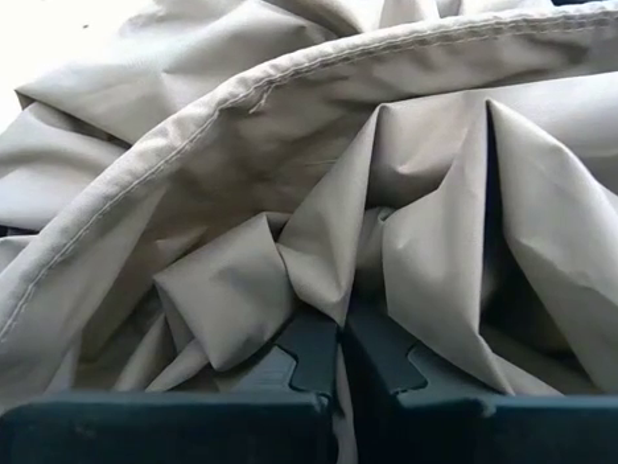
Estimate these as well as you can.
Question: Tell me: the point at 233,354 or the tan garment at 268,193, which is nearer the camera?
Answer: the point at 233,354

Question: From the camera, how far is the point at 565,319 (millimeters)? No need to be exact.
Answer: That's 81 millimeters.

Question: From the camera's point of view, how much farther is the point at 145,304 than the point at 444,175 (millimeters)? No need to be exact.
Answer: Roughly 24 millimeters farther from the camera.

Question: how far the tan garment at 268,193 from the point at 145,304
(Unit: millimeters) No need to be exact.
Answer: roughly 47 millimeters

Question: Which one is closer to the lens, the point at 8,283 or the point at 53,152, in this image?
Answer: Should be the point at 8,283.

